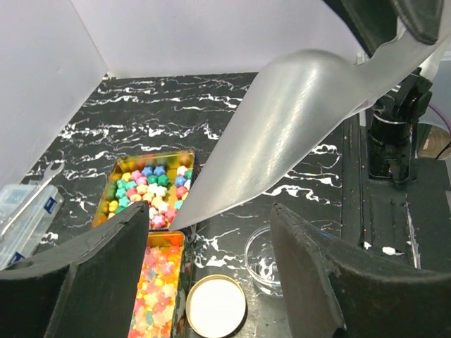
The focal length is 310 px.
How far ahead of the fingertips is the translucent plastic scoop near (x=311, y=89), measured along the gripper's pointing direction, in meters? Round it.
0.02 meters
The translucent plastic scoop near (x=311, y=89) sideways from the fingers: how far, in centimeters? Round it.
right by 4 centimeters
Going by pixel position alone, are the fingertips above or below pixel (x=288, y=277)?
above
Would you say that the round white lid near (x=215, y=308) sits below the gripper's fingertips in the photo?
yep
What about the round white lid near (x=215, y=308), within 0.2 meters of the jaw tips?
nope
